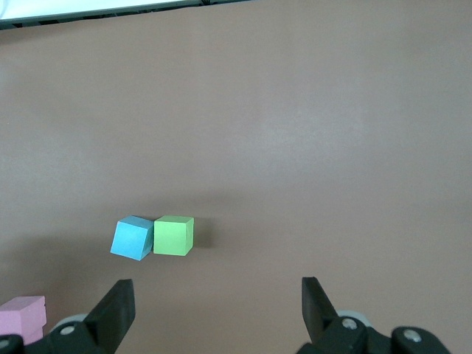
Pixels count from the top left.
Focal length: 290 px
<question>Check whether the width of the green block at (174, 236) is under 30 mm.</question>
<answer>No.</answer>
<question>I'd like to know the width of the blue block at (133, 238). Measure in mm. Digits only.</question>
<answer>72</answer>
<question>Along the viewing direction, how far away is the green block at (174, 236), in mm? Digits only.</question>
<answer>515</answer>
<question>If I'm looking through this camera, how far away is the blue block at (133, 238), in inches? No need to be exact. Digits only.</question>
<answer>21</answer>
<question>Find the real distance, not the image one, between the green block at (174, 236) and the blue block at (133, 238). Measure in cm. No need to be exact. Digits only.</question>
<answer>8</answer>
